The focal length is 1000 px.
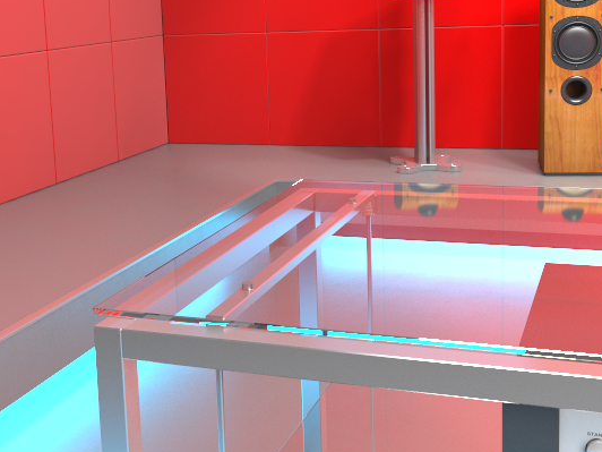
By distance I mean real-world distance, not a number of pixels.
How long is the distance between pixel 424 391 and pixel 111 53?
3.54 meters

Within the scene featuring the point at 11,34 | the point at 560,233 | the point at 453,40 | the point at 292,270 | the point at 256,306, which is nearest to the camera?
the point at 256,306

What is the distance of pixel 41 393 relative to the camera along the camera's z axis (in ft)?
7.88

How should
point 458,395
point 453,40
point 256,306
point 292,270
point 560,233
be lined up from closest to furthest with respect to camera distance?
point 458,395 → point 256,306 → point 292,270 → point 560,233 → point 453,40

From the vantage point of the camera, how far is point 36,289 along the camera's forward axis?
2375mm

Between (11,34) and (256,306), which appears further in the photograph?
(11,34)

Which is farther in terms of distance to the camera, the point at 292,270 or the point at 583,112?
the point at 583,112

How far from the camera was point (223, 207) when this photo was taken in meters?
3.20

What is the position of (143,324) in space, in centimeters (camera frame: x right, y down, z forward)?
(-13, 8, 80)

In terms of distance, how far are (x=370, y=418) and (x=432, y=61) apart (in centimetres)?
274

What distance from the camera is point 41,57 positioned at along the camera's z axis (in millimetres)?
3550

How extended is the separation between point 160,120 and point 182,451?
2.63m

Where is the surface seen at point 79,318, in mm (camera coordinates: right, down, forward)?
(-521, 219, 2345)

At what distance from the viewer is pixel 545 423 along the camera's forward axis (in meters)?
0.73

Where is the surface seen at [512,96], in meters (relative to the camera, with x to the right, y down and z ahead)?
(0.84, -0.52, 4.12)

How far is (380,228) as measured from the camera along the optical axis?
1031 millimetres

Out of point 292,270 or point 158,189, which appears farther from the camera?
point 158,189

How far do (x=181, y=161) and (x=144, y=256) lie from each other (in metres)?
1.51

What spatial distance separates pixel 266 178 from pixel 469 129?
980 mm

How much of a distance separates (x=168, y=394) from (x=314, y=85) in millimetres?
2238

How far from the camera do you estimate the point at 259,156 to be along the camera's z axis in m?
4.17

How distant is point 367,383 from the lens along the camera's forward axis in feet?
2.41

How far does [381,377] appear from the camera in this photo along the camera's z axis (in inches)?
28.7
